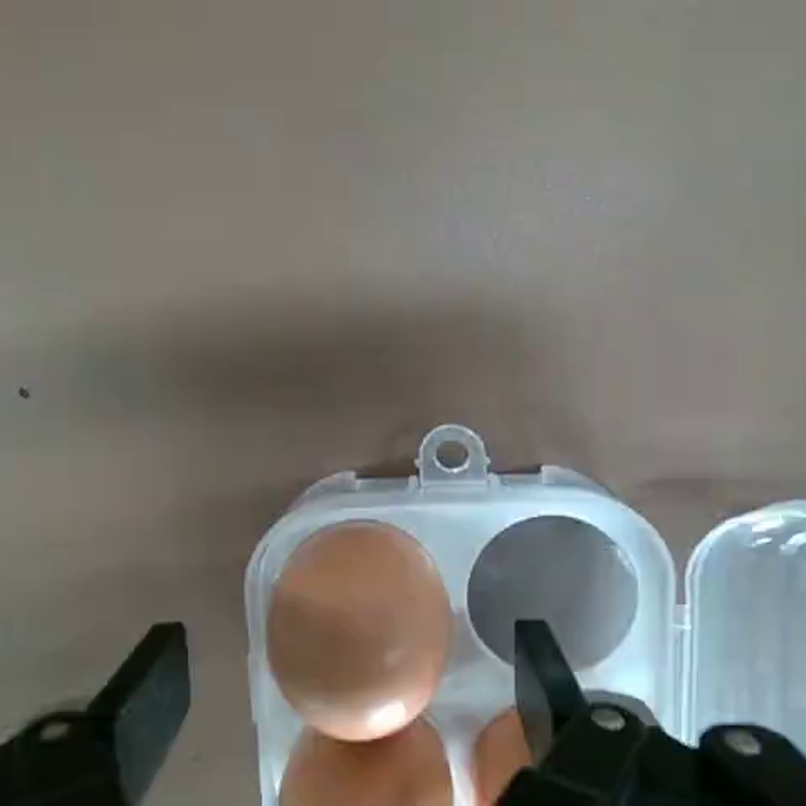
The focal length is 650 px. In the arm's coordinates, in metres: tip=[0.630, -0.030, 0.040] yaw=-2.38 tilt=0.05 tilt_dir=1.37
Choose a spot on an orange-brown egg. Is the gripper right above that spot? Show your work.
Orange-brown egg: pixel (502, 751)
Where the gripper would land: (356, 633)
Gap right in the image ≈ 0.035 m
Gap up in the image ≈ -0.027 m
Image right, in the arm's axes = (cos(yaw), sin(yaw)) = (cos(-2.38), sin(-2.38)) = (-0.724, -0.690)
Image up, in the arm's axes = (-sin(yaw), cos(yaw)) = (0.690, -0.724)
Move = gap right × image right + gap up × image up = 0.035 × (-0.724, -0.690) + (-0.027) × (0.690, -0.724) = (-0.044, -0.005) m
Target = tip + move = (0.630, -0.030) + (-0.044, -0.005) = (0.586, -0.035) m
Length of the move = √((-0.044)² + (-0.005)²) = 0.044 m
Lined up (within 0.02 m)? 0.044 ≥ 0.02, so no
